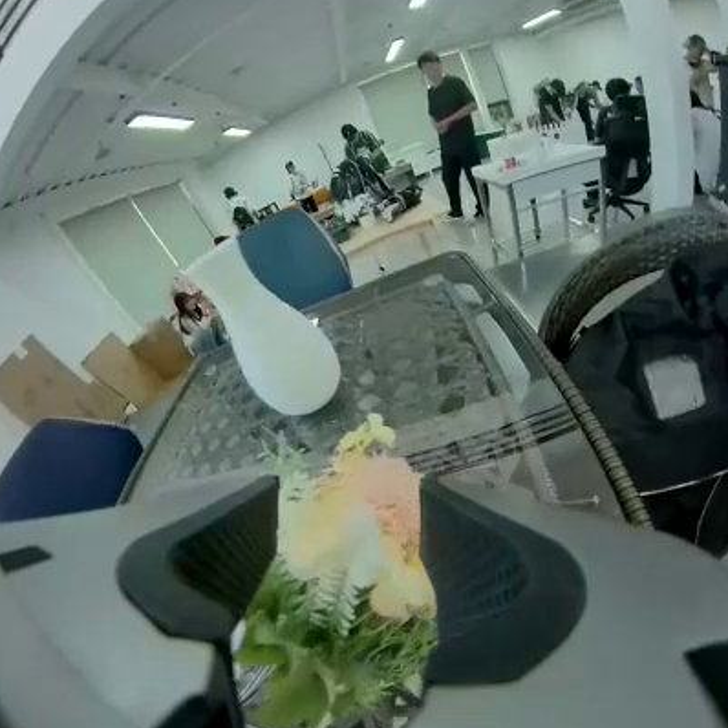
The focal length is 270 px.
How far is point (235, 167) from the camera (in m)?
5.041
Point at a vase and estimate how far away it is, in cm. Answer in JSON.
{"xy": [286, 357], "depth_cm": 27.3}
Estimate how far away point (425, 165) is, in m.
5.314
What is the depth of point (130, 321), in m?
3.139
